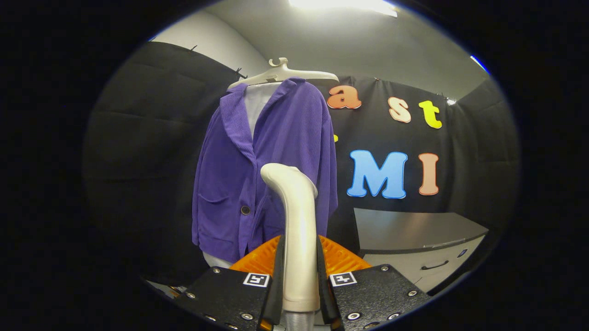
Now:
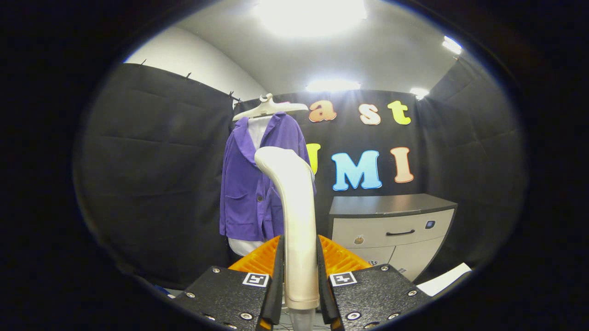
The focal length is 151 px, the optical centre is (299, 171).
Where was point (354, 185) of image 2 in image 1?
[373, 193]
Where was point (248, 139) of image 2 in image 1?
[240, 112]
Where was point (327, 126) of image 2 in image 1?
[349, 115]
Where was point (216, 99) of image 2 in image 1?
[219, 73]
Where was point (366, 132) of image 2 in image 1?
[394, 129]
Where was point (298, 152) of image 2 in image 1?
[321, 138]
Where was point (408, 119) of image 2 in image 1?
[440, 123]
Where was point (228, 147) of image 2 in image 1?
[212, 123]
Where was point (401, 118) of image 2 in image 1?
[432, 120]
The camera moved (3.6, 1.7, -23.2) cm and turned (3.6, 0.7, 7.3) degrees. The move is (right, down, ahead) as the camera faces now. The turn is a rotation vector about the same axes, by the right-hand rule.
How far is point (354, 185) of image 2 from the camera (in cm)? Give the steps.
In image 1: (373, 193)
Lens distortion: too large to triangulate
Depth by eye ≈ 99.2 cm
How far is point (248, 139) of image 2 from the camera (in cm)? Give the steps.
In image 1: (240, 112)
Lens distortion: too large to triangulate
Depth by eye ≈ 58.7 cm
